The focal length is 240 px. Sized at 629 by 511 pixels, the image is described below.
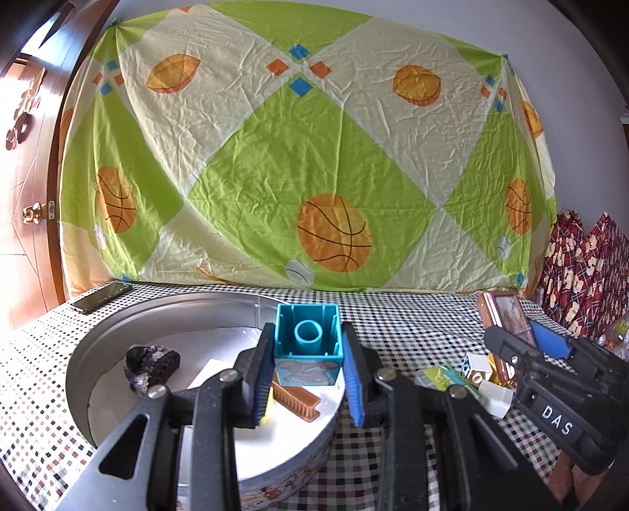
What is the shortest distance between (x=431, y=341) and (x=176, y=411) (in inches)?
14.52

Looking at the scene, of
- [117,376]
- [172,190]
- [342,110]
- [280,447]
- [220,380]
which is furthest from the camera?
[172,190]

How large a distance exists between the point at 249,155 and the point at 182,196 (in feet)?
0.557

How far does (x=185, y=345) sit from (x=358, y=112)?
1.685ft

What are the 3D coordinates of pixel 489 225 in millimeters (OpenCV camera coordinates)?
(471, -111, 484)

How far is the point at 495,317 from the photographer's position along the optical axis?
0.445ft

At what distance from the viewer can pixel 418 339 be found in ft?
1.129

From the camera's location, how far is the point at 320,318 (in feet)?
0.396

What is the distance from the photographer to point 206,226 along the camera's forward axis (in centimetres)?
47.2

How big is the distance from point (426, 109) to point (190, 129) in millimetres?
515

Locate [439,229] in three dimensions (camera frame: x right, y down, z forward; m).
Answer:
(0.301, -0.090, 0.483)

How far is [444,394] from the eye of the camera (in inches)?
2.57

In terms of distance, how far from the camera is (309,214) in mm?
461

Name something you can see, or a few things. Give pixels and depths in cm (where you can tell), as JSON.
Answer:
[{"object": "tin", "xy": [98, 346]}, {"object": "teal block", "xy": [308, 335], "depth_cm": 11.6}]

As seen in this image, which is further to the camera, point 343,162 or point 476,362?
point 343,162

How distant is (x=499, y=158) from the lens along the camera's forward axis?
43.7 centimetres

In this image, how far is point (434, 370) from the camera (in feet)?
0.745
